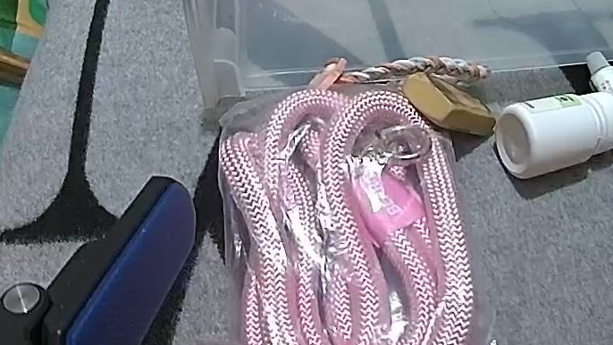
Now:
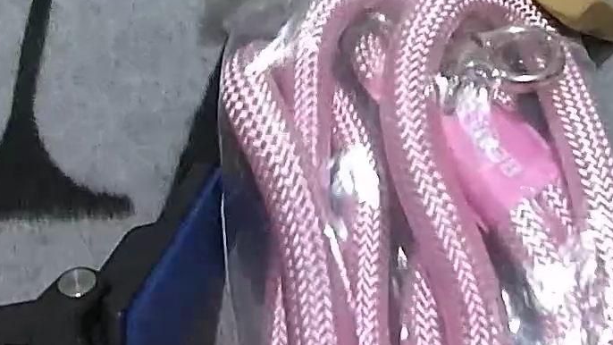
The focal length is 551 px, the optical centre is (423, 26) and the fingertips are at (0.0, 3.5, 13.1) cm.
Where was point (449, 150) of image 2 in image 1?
[356, 200]
